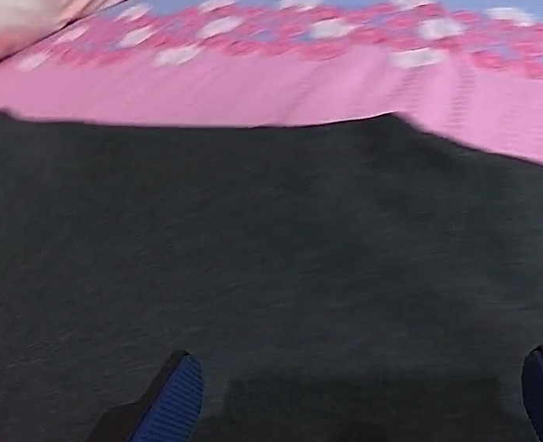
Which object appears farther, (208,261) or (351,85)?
(351,85)

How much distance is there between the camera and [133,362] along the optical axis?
0.591 feet

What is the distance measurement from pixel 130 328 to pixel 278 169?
0.338 ft

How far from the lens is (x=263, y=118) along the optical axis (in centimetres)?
30.0

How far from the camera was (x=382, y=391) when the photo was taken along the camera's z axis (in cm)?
15.6

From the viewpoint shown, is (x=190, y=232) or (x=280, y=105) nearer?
(x=190, y=232)

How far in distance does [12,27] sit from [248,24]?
0.960ft

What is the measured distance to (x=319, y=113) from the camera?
29.4cm

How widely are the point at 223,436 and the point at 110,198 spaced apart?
13.7cm

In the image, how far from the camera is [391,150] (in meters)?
0.229

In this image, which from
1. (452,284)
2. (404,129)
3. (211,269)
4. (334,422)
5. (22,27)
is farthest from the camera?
(22,27)

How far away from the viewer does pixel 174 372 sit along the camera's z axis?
10.4 centimetres

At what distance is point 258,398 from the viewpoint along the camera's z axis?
0.163m

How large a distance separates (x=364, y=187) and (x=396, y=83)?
4.74 inches

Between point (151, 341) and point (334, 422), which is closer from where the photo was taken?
point (334, 422)

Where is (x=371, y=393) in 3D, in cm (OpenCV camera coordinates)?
(3.3, 5.9, 15.7)

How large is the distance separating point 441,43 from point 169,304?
0.277 meters

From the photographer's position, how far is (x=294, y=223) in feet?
0.695

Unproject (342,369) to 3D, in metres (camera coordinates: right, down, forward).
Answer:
(0.024, 0.052, 0.165)

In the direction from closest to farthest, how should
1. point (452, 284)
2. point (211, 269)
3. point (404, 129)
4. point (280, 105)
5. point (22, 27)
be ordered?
point (452, 284) < point (211, 269) < point (404, 129) < point (280, 105) < point (22, 27)

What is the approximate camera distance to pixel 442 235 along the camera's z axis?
0.192m

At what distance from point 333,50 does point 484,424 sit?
288 mm

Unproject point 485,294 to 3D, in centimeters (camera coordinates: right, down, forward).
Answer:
(8.1, 2.8, 17.1)
